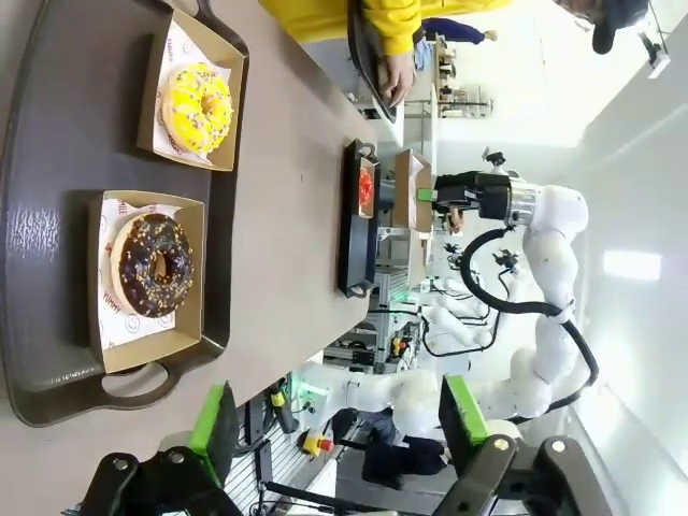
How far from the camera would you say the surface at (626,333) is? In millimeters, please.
The depth is 2462 millimeters.
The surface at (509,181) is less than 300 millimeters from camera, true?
Nope
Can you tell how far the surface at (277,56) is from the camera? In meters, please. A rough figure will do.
Somewhere near 0.56 meters.
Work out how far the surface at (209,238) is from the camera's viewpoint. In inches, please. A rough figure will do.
That's 17 inches.
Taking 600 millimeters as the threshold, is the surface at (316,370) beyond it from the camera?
Yep
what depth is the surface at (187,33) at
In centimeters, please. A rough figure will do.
Approximately 33 centimeters.
